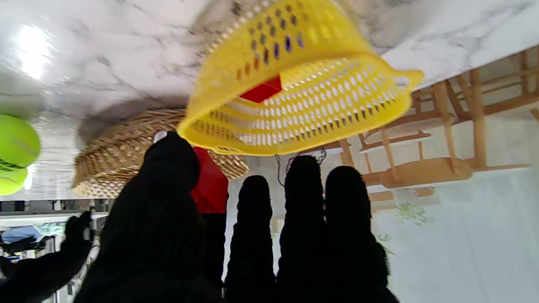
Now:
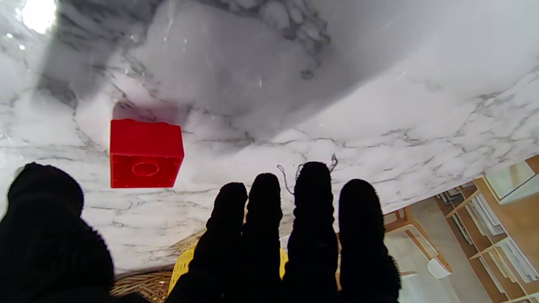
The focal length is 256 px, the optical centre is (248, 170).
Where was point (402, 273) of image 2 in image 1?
[507, 165]
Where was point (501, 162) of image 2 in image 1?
out of view
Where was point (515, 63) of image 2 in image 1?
out of view
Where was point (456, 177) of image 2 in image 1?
out of view
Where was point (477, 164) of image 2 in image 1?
out of view
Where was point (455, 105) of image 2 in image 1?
out of view
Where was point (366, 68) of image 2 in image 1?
out of view
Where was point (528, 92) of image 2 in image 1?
out of view
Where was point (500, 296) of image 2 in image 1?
out of view
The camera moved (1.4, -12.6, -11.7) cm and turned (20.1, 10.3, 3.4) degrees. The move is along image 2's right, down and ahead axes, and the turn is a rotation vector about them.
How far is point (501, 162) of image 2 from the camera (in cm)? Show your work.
Match in image 1: out of view, so can't triangulate
Estimated depth ≈ 34.3 cm
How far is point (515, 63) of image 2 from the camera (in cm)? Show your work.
Match in image 1: out of view, so can't triangulate
Estimated depth ≈ 15.9 cm
